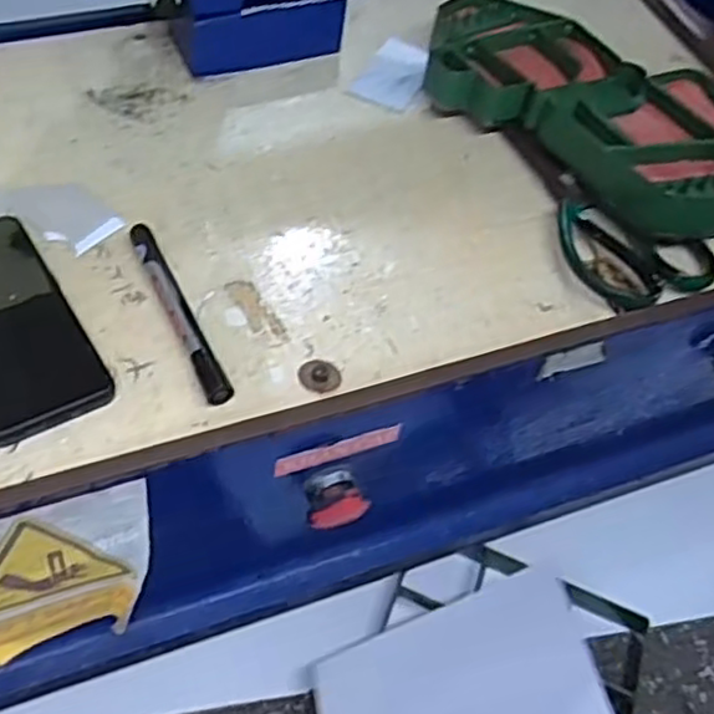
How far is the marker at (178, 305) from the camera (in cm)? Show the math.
Edges: (135, 225), (224, 403)
Physical size across the line of sight ≈ 12.1 cm
Apparent size = √((224 − 135)² + (403 − 225)²) = 199 px
Focal length ≈ 800 px
Depth = focal length × physical size ÷ apparent size = 800 × 12.1 ÷ 199 = 48.6 cm
